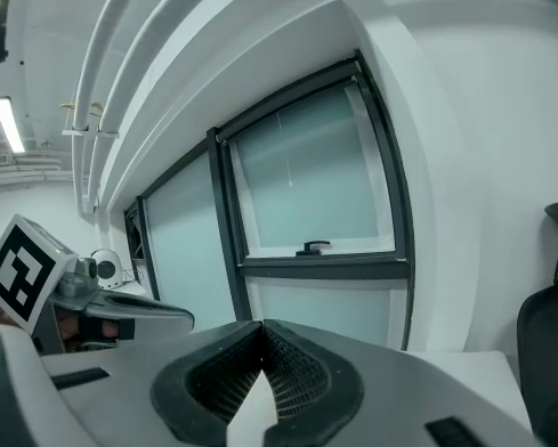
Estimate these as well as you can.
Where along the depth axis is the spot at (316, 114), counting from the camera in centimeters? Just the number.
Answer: 73.7
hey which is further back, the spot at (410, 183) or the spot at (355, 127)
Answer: spot at (355, 127)
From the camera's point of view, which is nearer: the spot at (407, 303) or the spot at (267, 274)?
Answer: spot at (407, 303)
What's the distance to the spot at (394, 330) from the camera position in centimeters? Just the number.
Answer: 63.7
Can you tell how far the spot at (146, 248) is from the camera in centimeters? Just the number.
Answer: 184.6
